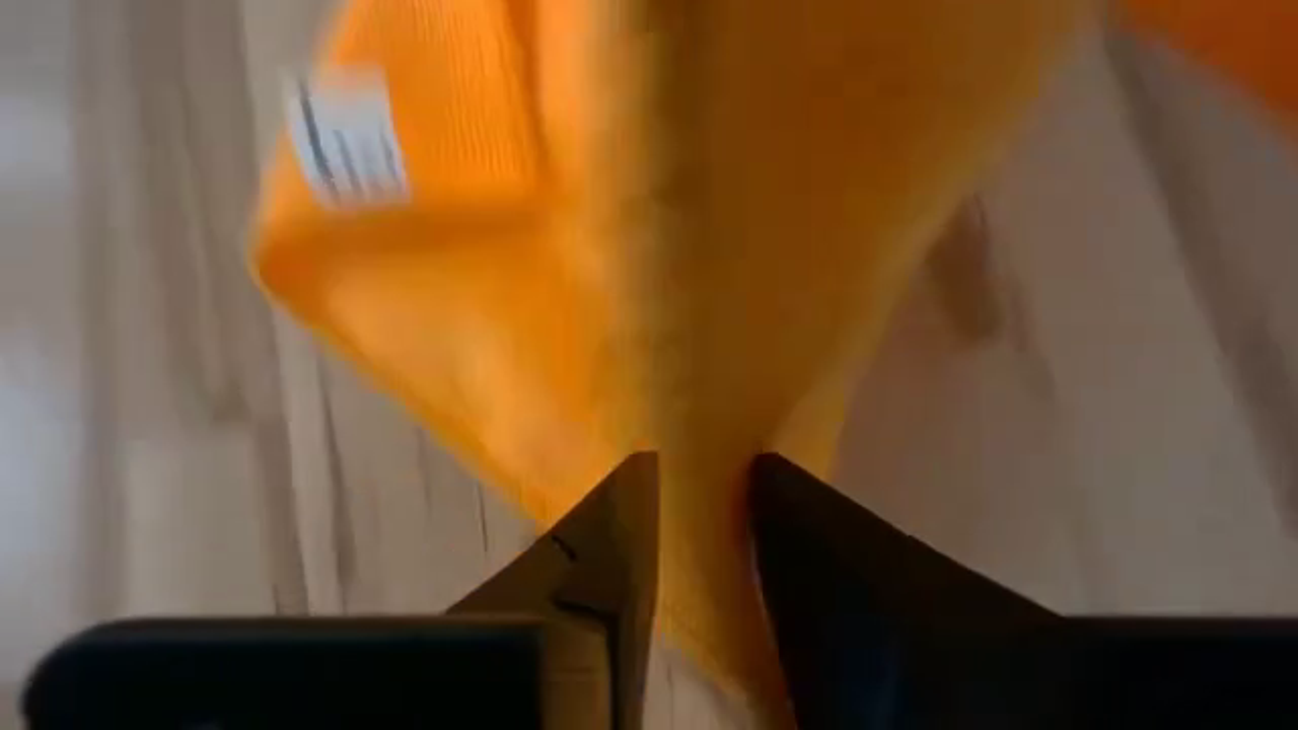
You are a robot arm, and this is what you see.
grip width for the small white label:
0.9 in.
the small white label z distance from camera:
6.0 in.
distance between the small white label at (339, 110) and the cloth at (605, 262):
3.0 in.
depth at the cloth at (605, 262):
5.3 in.
